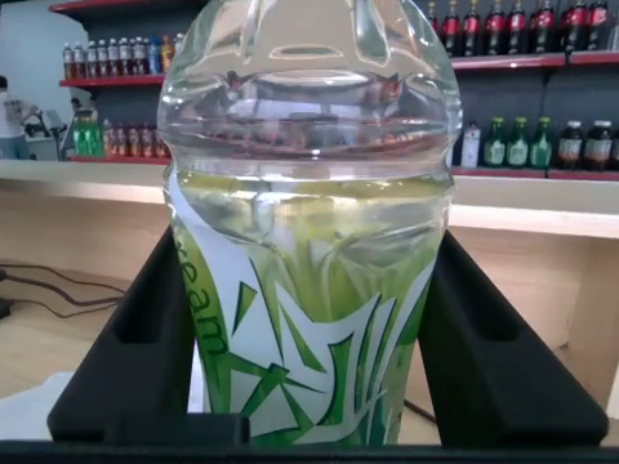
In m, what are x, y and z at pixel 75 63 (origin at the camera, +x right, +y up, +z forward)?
(-1.109, 0.799, 1.886)

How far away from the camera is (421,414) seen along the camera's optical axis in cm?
36.0

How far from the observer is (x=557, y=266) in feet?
1.404

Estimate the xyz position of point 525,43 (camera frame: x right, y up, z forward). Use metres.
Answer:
(0.839, 0.740, 1.714)

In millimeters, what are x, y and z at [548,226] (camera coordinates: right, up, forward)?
(182, 4, 337)

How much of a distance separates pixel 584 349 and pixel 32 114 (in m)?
3.359

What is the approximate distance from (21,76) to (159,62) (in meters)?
1.499

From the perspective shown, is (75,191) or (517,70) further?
(517,70)

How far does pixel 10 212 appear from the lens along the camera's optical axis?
2.050 ft

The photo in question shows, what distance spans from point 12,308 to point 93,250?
0.131m

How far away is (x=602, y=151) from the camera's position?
5.494ft

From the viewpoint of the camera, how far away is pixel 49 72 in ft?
8.615

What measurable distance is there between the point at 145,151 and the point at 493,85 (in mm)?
1635

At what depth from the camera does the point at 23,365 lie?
0.404m

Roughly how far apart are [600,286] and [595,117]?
1.786m

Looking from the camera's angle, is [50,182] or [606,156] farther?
[606,156]

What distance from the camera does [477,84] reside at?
190.2 cm

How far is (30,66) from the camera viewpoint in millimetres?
2649

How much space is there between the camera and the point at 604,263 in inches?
15.33

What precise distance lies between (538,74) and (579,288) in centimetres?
171.7
